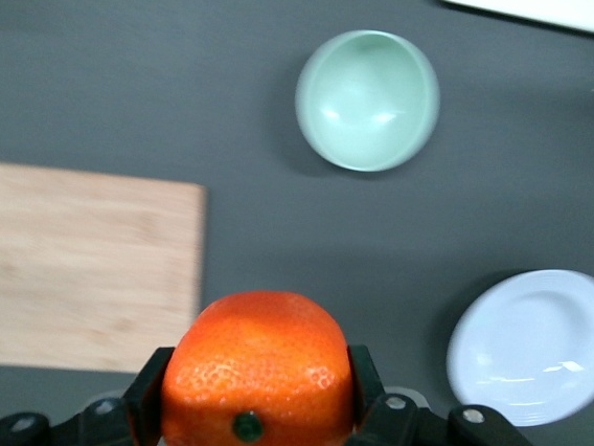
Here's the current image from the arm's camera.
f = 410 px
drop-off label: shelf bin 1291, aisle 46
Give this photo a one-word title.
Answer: Tabletop
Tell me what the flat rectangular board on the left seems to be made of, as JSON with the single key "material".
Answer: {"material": "wood"}
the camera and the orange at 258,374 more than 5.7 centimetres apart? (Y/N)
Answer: Y
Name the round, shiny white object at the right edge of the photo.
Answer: A white plate
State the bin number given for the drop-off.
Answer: The drop-off is shelf bin 1291.
